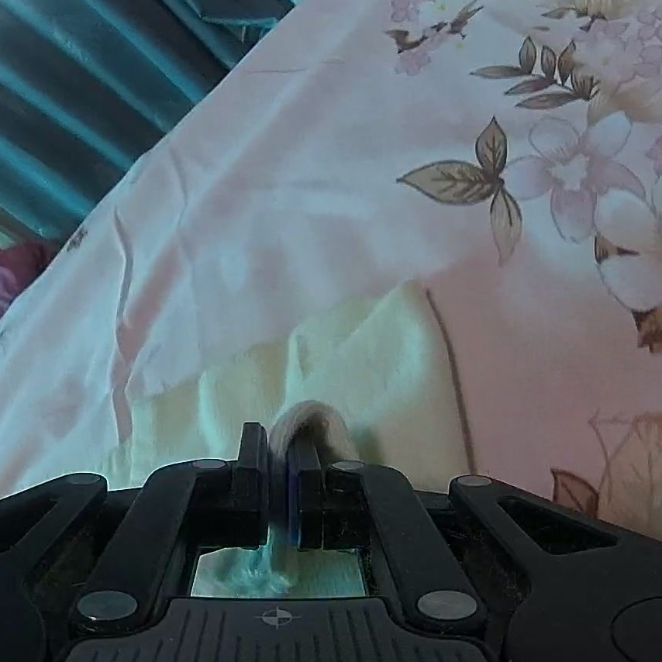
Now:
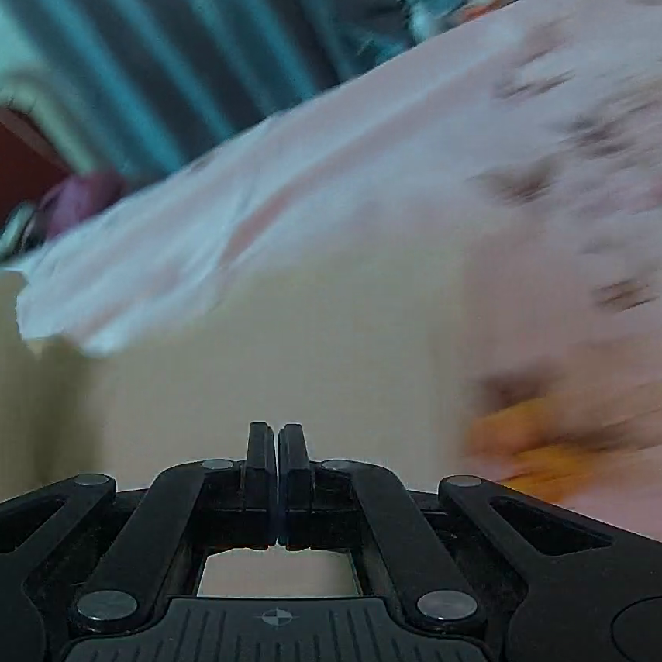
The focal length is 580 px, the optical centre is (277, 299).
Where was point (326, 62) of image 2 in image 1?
[213, 60]
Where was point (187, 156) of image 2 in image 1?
[99, 199]
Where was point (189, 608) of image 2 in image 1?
on the gripper
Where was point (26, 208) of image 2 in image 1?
out of view
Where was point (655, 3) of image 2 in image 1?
out of view
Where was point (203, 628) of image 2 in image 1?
on the gripper
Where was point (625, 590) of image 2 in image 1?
on the gripper
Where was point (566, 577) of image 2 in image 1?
on the gripper
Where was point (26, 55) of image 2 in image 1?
out of view
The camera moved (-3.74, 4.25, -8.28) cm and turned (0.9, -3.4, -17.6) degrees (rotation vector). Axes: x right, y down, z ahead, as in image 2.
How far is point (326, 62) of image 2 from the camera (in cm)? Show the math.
Match in image 1: (213, 60)
Lens distortion: too large to triangulate
Estimated depth ≈ 142.0 cm
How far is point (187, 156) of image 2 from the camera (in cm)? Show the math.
Match in image 1: (99, 199)
Lens distortion: too large to triangulate
Estimated depth ≈ 163.4 cm
